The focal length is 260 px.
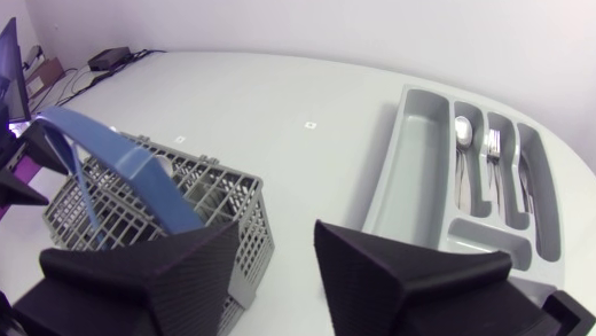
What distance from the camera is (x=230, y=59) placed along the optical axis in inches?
25.99

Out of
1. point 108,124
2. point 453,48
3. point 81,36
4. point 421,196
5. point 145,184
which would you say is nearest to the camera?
point 145,184

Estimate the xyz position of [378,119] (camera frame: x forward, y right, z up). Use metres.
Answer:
(0.435, 0.142, 0.083)

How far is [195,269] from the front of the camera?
0.241 feet

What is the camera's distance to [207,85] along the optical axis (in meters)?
0.568

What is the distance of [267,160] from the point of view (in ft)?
1.265

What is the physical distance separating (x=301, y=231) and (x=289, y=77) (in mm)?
376

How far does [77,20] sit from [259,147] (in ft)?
4.709

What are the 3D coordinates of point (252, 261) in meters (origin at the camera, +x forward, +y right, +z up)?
(0.227, -0.041, -0.086)

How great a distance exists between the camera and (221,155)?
1.310 feet

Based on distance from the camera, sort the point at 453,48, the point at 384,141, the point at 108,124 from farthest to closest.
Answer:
the point at 108,124
the point at 453,48
the point at 384,141

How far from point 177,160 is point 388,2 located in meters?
0.522

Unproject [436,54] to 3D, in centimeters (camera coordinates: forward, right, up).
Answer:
(49.2, 32.2, 25.3)

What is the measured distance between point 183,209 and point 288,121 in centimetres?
33.5

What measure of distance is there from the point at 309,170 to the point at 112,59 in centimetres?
95.0

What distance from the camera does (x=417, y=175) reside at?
0.342 meters

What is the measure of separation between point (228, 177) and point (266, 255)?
10.0 cm

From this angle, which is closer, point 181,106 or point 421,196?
point 421,196

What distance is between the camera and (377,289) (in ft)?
0.217

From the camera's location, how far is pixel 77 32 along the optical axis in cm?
93.2

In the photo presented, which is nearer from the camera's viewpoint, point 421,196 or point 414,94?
point 421,196

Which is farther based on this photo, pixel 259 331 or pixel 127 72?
pixel 127 72

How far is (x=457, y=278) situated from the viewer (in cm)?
5.1
